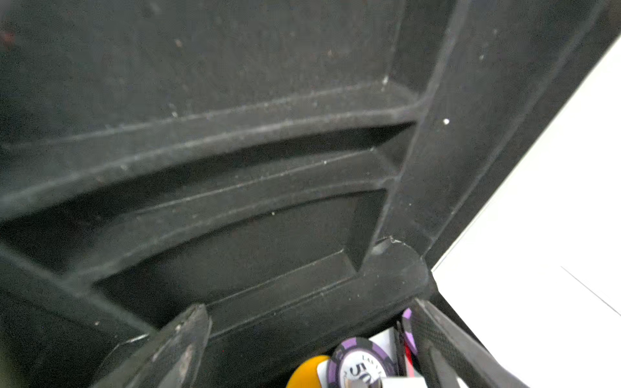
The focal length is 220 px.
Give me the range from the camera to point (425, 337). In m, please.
Around 0.086 m
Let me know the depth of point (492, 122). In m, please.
Around 0.087 m
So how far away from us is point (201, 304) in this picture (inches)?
Around 3.8 in
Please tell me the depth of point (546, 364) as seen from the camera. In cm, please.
Around 14.0 cm
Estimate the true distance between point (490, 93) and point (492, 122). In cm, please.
Around 1.2 cm
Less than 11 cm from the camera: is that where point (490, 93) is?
Yes
